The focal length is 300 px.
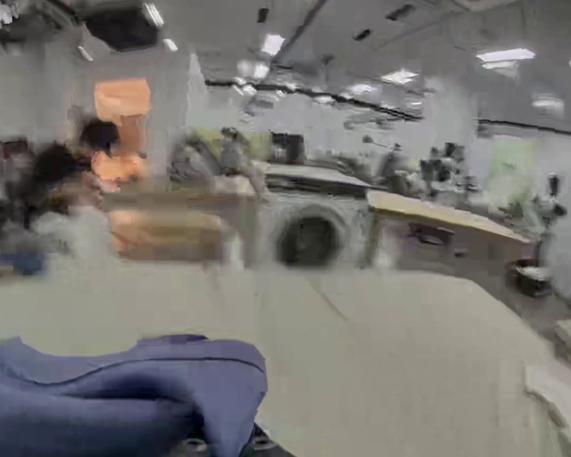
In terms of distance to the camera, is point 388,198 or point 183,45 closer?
point 388,198

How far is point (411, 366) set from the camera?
593 millimetres

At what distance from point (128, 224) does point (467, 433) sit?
1.730 meters

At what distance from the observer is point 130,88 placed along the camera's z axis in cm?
531.2

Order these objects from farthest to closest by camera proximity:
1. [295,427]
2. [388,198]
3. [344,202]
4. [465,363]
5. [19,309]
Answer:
1. [388,198]
2. [344,202]
3. [465,363]
4. [19,309]
5. [295,427]

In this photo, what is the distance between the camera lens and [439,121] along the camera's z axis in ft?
20.464

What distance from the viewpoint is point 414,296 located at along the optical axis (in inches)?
37.85

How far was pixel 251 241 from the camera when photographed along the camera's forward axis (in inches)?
61.77

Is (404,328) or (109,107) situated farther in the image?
(109,107)

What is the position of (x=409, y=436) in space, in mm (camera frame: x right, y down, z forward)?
(235, 333, 402)

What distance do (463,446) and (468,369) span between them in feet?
0.858

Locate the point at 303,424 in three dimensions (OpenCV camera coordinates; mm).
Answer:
(40, 295, 390)

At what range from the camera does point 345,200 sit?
1.588 m

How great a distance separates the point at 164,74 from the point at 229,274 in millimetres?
6104

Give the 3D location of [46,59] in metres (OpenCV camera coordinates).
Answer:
(-4.245, -3.684, 4.004)

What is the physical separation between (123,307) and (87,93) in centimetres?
662.4

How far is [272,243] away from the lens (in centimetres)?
160.6

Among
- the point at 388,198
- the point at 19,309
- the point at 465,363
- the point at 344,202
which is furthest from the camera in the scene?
the point at 388,198

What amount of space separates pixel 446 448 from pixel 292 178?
1294 mm

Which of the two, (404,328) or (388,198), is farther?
(388,198)

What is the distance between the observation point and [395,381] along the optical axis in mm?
531

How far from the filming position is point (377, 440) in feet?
1.268

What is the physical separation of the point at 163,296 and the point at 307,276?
1.523ft
